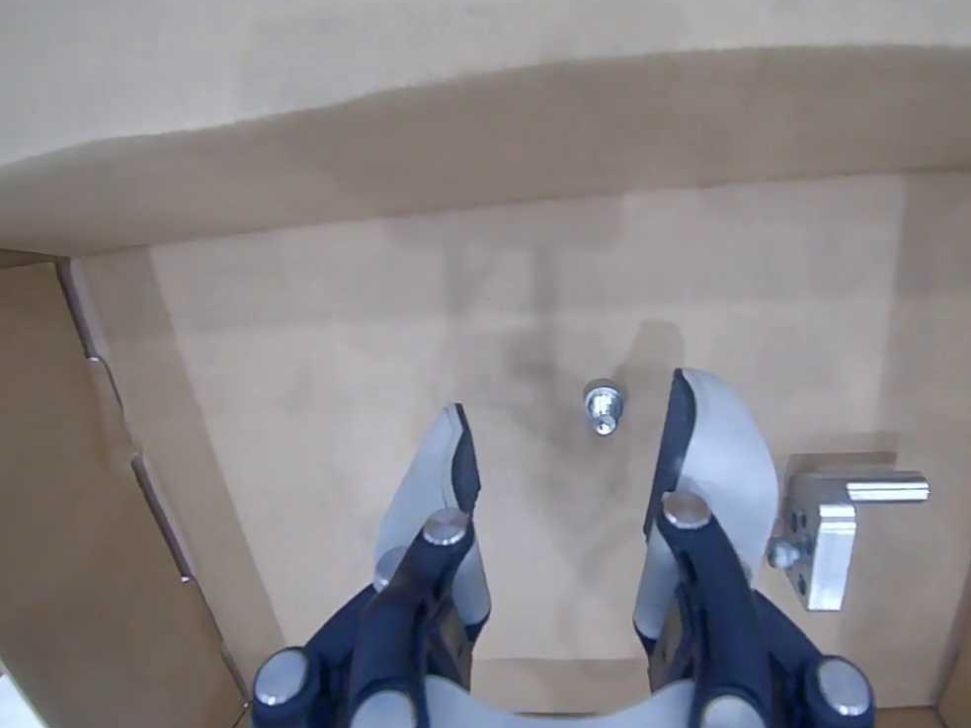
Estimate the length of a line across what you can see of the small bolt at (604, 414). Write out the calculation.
Real size ≈ 1.7 cm
Opposite edges: (604, 379), (604, 436)
Size in pixels = 436 − 379 = 57 px
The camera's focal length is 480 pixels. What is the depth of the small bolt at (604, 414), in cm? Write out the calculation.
Distance from the camera = focal length × real size / size in pixels = 480 × 1.7 / 57 = 14.3 cm
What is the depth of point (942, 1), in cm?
5.7
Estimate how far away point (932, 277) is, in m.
0.129
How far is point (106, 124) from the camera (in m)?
0.069
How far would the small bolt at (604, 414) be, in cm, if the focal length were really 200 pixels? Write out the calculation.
Distance from the camera = focal length × real size / size in pixels = 200 × 1.7 / 57 = 6.0 cm
